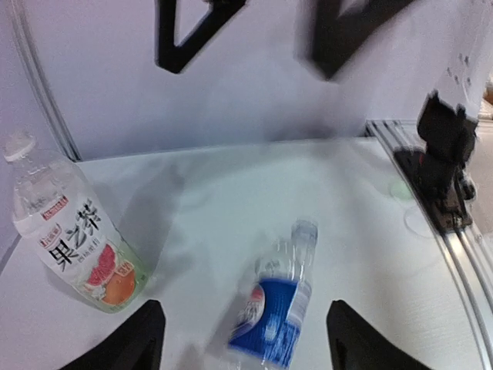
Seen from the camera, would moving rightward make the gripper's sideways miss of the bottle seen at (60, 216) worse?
yes
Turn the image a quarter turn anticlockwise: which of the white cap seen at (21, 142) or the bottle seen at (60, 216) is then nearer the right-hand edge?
the bottle
